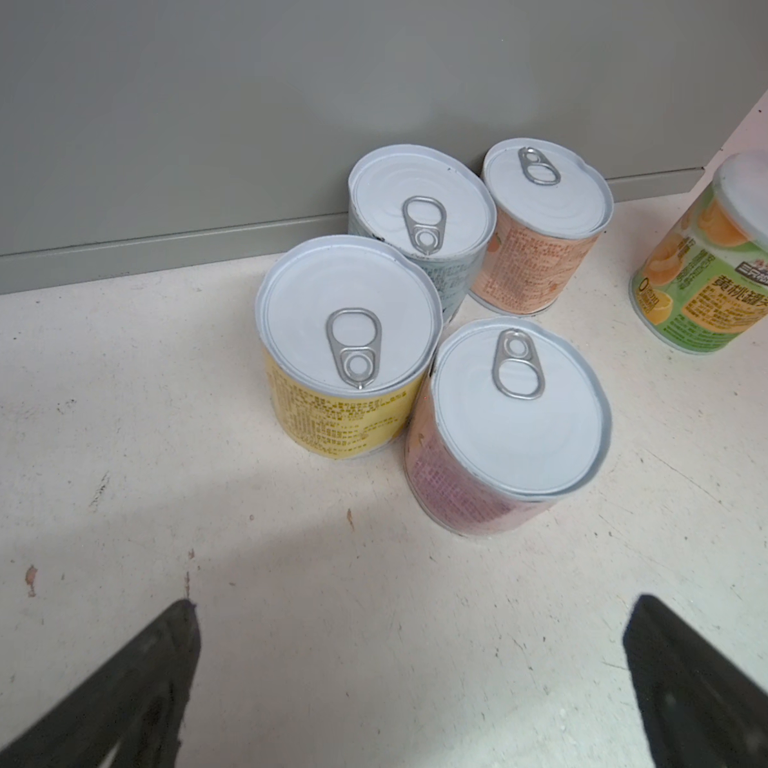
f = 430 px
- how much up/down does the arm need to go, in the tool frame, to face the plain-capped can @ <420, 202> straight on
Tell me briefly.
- Should be 6.5cm up.
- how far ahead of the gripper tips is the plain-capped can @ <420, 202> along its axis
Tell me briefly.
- That'd be 16.6cm.
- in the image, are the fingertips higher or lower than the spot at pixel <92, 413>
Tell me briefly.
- In the image, the fingertips appear lower than the spot at pixel <92, 413>.
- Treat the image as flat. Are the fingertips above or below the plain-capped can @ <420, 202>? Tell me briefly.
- The fingertips appear below the plain-capped can @ <420, 202> in the image.
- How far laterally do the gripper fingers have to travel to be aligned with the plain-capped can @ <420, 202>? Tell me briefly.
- For the plain-capped can @ <420, 202>: 0.8cm right.
